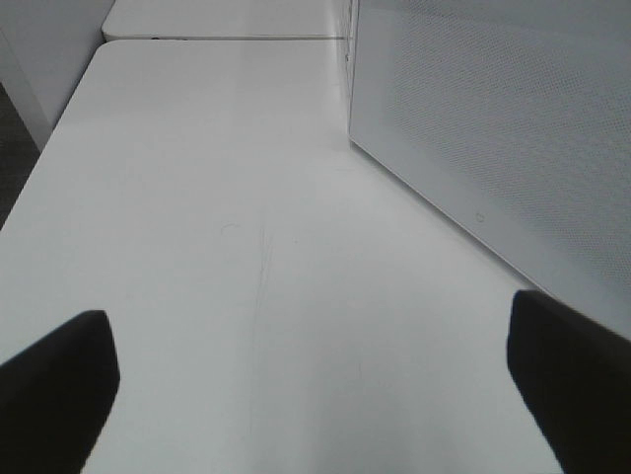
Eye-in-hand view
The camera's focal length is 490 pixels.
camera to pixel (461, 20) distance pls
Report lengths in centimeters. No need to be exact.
35 cm.
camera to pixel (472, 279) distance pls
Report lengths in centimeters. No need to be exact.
43 cm.
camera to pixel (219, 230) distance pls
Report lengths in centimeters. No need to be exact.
47 cm.
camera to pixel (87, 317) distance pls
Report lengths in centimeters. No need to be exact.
11 cm.
